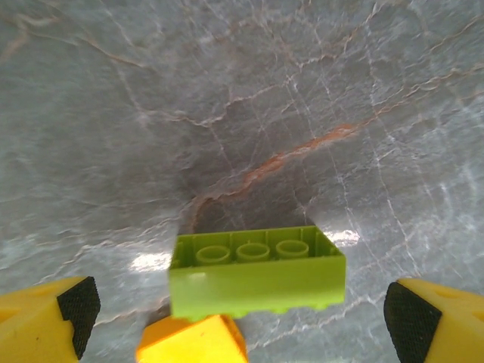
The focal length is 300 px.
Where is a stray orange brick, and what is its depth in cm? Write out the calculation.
Location: (212, 339)
Edge pixels: (141, 338), (243, 338)
Size in the image = 243 - 141 = 102 px
True size ≈ 4.6 cm
Depth = focal length * true size / size in the image = 300 * 4.6 / 102 = 13.5 cm
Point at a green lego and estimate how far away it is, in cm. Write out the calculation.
Location: (236, 274)
Edge pixels: (168, 279), (345, 266)
Size in the image = sqrt((345 - 168)^2 + (279 - 266)^2) = 177 px
True size ≈ 6.3 cm
Depth = focal length * true size / size in the image = 300 * 6.3 / 177 = 10.7 cm
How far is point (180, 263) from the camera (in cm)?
11.2
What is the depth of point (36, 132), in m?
0.12
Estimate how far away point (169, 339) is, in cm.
12.5
